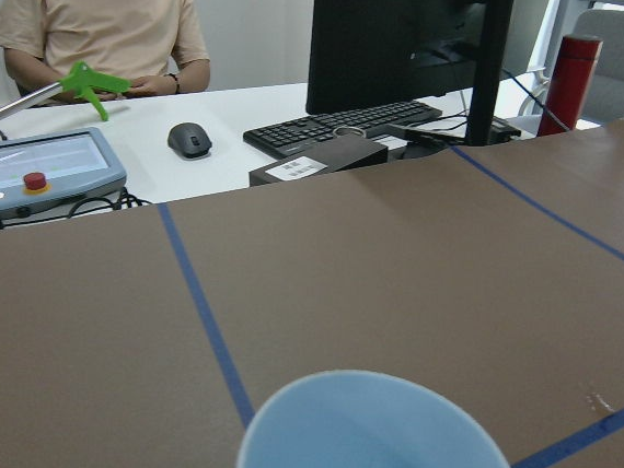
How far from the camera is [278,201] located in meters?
0.571

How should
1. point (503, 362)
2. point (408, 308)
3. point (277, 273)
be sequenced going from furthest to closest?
point (277, 273), point (408, 308), point (503, 362)

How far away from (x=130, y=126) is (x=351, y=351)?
0.802 m

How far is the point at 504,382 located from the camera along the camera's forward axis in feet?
1.185

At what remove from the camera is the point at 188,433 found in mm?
317

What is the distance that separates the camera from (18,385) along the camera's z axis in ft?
1.129

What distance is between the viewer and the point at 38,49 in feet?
4.573

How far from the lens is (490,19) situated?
2.363 ft

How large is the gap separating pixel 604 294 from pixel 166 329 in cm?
37.8

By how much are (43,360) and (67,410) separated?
0.177ft

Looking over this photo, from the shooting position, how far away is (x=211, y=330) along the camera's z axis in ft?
1.293

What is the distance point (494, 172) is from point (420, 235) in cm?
20.1

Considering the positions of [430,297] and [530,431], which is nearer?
[530,431]

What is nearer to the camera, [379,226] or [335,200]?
[379,226]

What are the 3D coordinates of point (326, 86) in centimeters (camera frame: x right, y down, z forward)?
(2.1, -20.6, 70.1)

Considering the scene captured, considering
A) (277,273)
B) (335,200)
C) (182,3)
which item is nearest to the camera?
(277,273)

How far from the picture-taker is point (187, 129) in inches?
35.84

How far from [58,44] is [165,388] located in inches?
52.94

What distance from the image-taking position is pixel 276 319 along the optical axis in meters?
0.406

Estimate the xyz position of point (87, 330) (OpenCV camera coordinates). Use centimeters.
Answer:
(-17.2, 7.4, 39.0)

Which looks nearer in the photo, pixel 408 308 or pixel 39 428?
pixel 39 428

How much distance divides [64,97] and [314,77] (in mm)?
685

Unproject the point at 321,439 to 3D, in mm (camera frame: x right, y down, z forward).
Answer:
(3, 74, 182)
